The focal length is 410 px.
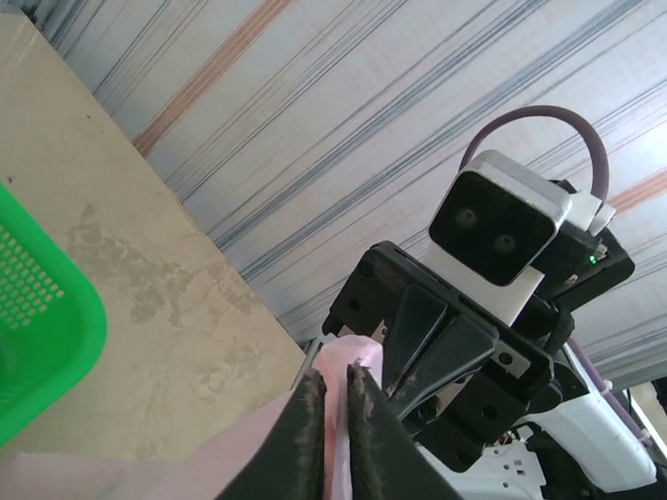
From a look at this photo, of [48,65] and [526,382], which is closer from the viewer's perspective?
[526,382]

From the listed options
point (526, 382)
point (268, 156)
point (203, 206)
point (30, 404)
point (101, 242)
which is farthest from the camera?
point (203, 206)

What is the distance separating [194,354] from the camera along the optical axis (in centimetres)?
53.8

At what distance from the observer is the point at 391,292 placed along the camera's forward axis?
0.634ft

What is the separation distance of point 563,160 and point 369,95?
0.293m

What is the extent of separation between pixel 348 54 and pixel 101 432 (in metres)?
0.563

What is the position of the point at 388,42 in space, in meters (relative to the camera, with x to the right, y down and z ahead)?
(0.083, -0.290, 0.570)

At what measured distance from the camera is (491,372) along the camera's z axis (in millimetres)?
186

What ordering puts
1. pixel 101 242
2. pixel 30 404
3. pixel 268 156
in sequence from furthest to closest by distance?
1. pixel 268 156
2. pixel 101 242
3. pixel 30 404

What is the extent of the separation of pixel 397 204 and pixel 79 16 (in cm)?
60.3

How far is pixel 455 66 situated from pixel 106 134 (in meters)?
0.529

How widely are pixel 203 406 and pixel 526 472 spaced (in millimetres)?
393

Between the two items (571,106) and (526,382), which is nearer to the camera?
(526,382)

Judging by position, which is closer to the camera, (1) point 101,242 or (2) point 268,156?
(1) point 101,242

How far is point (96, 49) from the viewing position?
672 mm

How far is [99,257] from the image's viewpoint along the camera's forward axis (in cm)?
50.2

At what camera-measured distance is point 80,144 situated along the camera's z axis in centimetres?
57.1

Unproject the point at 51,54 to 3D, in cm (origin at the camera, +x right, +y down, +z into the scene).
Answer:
(-43.1, -29.9, 62.3)

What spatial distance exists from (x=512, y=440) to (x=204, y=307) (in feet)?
1.455

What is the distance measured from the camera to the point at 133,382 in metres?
0.454

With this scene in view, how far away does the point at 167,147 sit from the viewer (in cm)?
70.9

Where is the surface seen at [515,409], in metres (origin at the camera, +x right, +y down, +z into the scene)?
(0.082, 0.072, 0.178)

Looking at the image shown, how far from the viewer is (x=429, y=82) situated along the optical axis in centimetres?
57.7
